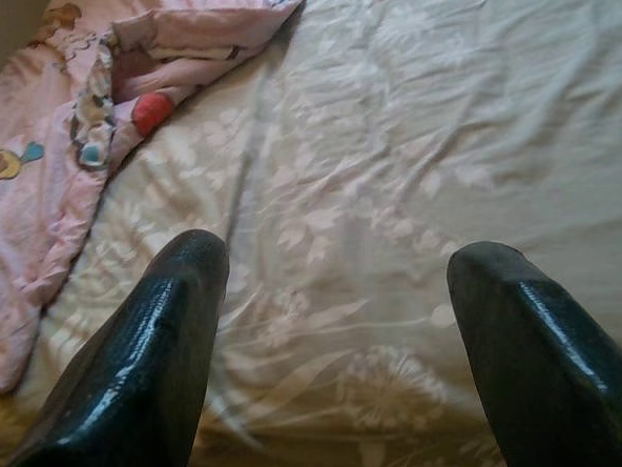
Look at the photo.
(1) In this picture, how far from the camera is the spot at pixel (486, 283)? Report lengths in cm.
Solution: 8.2 cm
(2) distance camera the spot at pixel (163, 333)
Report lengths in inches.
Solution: 2.5 in
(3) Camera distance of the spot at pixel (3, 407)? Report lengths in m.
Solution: 0.432 m
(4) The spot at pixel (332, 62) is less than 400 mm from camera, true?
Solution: no
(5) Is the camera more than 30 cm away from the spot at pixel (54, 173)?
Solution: yes
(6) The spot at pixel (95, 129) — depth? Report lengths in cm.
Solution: 56.6 cm
